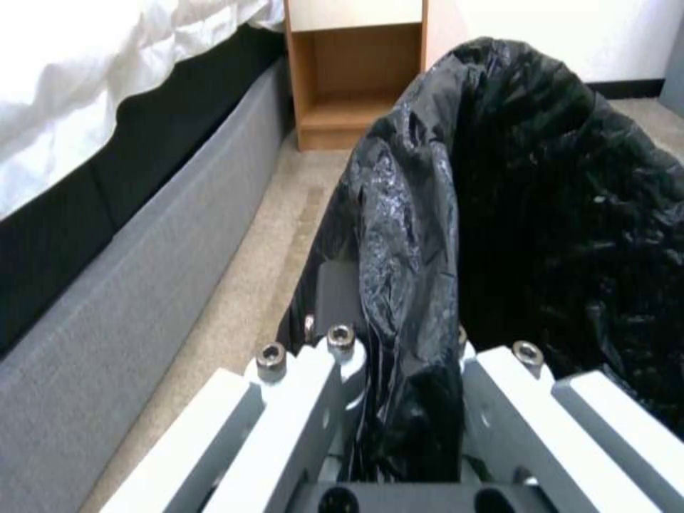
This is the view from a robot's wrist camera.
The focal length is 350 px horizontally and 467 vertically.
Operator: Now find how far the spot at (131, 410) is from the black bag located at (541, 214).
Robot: 54.9 cm
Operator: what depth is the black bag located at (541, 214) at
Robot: 19.3 cm
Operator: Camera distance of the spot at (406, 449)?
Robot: 8.8 cm
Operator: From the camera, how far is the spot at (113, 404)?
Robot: 46.6 cm
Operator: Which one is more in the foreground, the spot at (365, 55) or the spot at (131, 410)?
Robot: the spot at (131, 410)
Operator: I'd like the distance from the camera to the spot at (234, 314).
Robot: 65.5 cm
